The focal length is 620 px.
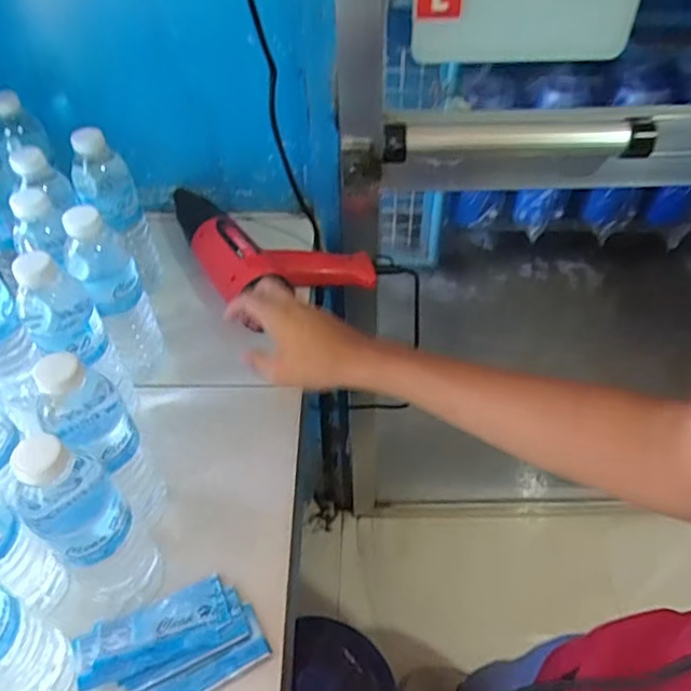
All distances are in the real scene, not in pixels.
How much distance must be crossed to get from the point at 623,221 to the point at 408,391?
5.478 feet

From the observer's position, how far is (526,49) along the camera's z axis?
2.900ft

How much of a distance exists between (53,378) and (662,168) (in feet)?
2.279

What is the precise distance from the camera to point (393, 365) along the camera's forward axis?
477 millimetres

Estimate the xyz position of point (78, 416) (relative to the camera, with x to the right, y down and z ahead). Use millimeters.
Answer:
(-196, 52, 455)

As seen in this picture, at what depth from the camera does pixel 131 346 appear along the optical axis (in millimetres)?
639

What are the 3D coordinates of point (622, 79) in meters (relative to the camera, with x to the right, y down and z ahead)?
(0.719, -0.691, 1.607)

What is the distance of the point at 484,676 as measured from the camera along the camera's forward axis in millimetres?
793

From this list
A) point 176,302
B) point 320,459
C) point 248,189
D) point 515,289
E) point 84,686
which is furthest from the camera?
point 515,289

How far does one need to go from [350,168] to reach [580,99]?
51.91 inches

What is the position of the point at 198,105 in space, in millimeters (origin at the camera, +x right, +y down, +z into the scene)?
(-181, -295, 761)

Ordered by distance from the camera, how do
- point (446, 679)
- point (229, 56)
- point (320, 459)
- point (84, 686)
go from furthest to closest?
point (320, 459) → point (446, 679) → point (229, 56) → point (84, 686)

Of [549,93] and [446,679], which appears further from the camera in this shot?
[549,93]

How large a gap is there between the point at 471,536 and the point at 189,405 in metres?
0.982

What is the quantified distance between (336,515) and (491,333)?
753 mm

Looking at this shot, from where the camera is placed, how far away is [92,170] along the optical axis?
0.651m

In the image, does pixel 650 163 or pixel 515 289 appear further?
pixel 515 289

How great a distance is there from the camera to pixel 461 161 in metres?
0.719

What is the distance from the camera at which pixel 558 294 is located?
76.67 inches

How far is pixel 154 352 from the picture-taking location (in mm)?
667

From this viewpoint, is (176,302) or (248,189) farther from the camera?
(248,189)

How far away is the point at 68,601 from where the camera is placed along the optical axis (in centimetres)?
50.4

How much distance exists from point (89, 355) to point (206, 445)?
152 mm
